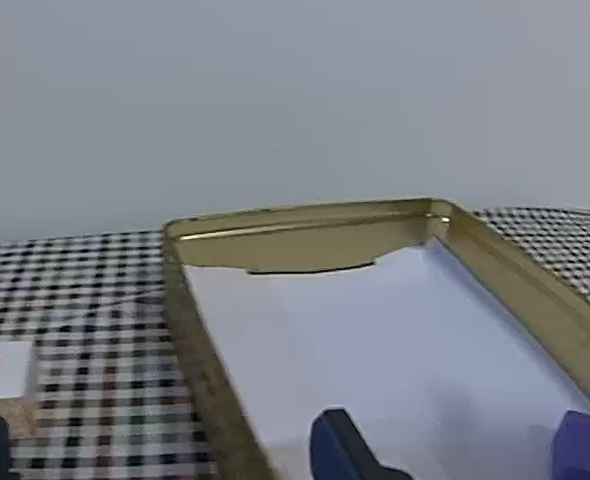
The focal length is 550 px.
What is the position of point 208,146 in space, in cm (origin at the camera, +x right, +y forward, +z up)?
(-6.5, 41.1, 7.2)

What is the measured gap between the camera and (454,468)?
21.9cm

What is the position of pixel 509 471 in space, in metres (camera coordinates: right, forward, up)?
(0.101, 0.216, -0.099)

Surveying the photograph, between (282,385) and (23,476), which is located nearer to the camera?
(23,476)

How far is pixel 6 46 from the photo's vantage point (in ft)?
1.081

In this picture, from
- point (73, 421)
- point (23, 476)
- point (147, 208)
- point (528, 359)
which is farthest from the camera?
point (147, 208)

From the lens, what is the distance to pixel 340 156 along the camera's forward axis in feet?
1.466

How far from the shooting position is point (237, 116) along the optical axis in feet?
1.335

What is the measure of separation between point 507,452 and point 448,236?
0.157 meters

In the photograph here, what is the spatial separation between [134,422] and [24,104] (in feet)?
0.839

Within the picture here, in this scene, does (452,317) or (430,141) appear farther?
(430,141)

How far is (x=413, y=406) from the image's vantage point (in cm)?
25.2

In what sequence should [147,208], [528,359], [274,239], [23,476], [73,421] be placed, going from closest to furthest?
[23,476]
[73,421]
[528,359]
[274,239]
[147,208]

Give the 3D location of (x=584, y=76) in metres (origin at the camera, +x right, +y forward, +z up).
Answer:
(0.303, 0.481, 0.164)

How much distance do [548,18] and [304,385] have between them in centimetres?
40.9

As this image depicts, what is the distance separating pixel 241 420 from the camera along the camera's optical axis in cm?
16.4

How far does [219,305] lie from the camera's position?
29.6cm

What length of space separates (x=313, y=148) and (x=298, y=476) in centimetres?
28.6

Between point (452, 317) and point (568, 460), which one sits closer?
point (568, 460)

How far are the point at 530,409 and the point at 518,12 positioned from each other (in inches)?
13.63

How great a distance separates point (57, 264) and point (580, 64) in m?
0.511

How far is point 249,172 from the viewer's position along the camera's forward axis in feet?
1.413

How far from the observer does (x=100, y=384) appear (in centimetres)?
24.5
